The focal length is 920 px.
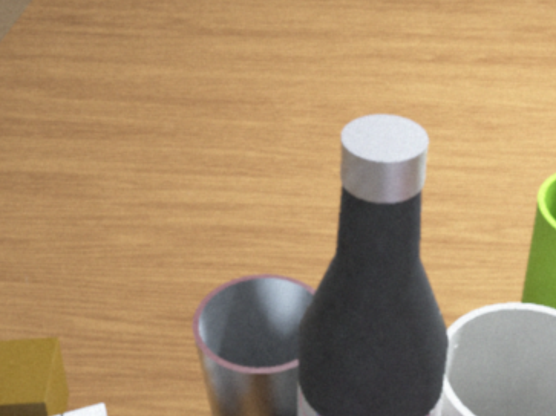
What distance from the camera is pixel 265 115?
30.25 inches

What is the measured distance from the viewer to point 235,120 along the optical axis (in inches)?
30.04

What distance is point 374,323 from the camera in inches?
13.39

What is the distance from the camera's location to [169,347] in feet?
1.838

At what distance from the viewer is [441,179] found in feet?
2.267

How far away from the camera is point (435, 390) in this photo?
364mm

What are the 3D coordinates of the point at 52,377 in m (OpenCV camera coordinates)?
(-0.115, 0.086, 0.491)

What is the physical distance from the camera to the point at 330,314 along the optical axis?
13.73 inches

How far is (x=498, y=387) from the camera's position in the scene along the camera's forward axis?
494 mm

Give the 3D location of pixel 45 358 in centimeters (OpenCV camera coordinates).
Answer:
(-12.0, 7.7, 49.5)

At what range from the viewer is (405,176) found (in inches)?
12.16
